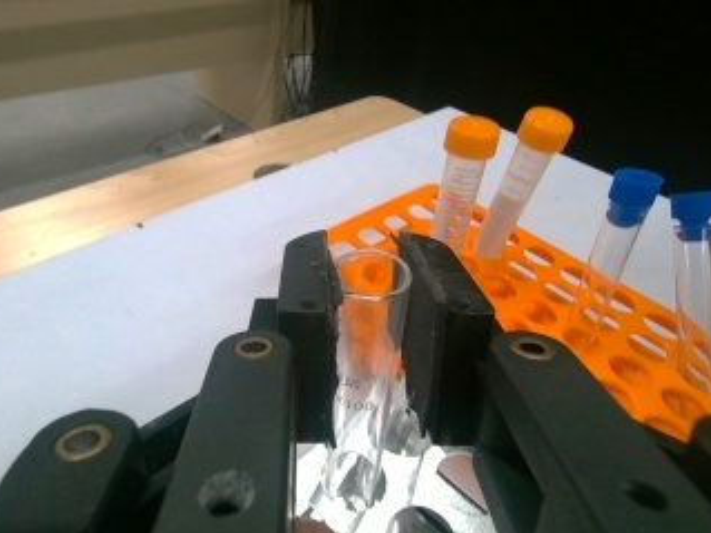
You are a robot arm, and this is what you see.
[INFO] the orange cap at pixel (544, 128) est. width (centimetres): 2
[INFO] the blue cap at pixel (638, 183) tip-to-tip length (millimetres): 23
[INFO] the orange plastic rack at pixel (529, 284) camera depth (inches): 10
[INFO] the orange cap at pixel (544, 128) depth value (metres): 0.21
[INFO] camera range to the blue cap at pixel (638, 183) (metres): 0.18
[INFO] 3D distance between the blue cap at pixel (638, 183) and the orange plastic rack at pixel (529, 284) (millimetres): 82
